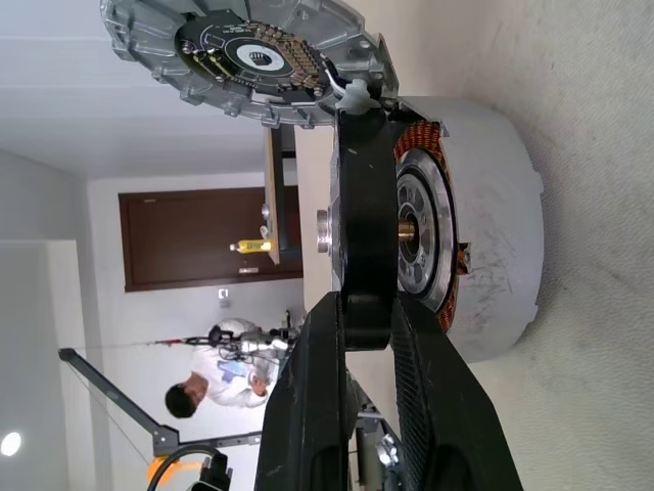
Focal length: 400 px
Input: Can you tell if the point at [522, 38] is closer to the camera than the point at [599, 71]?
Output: nope
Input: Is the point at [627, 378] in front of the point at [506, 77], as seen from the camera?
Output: yep
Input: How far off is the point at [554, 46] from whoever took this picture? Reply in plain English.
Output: Along the camera's viewing axis, the point at [554, 46] is 11.1 centimeters out.
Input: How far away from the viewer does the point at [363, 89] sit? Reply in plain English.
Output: The camera is separated from the point at [363, 89] by 11.0 centimeters.
